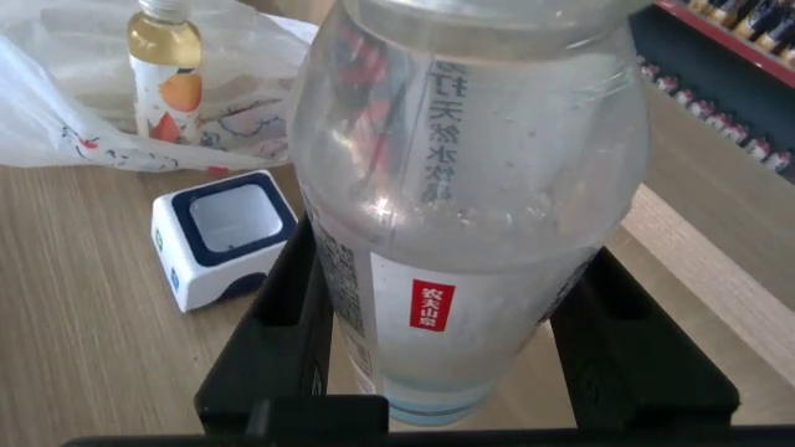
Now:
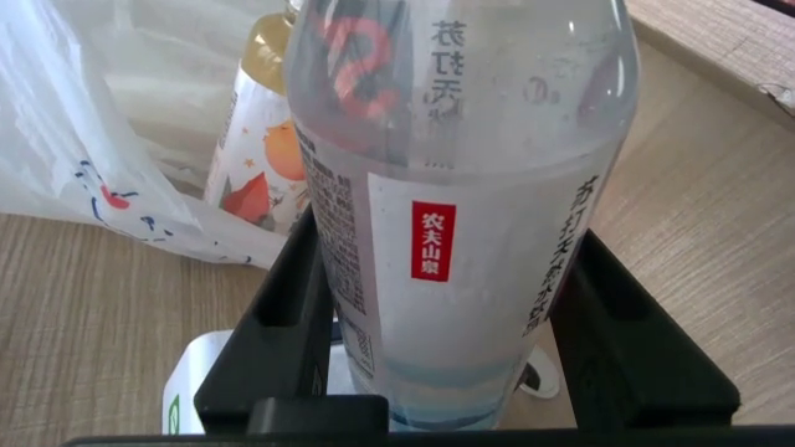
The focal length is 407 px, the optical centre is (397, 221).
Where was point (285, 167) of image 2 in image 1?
[178, 105]
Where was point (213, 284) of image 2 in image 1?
[162, 184]
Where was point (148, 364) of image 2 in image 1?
[140, 226]
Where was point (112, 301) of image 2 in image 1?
[108, 202]
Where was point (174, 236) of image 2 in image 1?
[129, 158]
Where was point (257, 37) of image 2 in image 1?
[133, 32]
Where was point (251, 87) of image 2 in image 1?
[139, 63]
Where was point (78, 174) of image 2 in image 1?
[63, 135]
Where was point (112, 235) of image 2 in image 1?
[92, 169]
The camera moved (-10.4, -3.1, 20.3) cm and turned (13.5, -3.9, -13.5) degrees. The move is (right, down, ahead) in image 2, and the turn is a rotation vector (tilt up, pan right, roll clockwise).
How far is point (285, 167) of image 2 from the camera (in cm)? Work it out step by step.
In image 1: (178, 105)
Lens distortion: small
Without the rotation = (178, 105) rotated by (-13.5, 3.9, 13.5) degrees = (241, 165)
Parallax in x = 241 − 285 = -44 px
Pixels from centre = 241 − 397 = -156 px
Depth = (focal length × move right − pixels from centre × move ahead) / parallax = (407 × (-10.4) − (-156) × 20.3) / (-44) = (-4232.8 − (-3166.8)) / (-44) = -1066 / (-44) = 24.2 cm
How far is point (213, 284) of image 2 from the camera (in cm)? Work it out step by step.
In image 1: (162, 184)
Lens distortion: small
Without the rotation = (162, 184) rotated by (-13.5, 3.9, 13.5) degrees = (203, 230)
Parallax in y = 230 − 284 = -54 px
Pixels from centre = 230 − 221 = 9 px
Depth = (focal length × move down − pixels from centre × move ahead) / parallax = (407 × (-3.1) − 9 × 20.3) / (-54) = (-1261.7 − 182.7) / (-54) = -1444.4 / (-54) = 26.7 cm
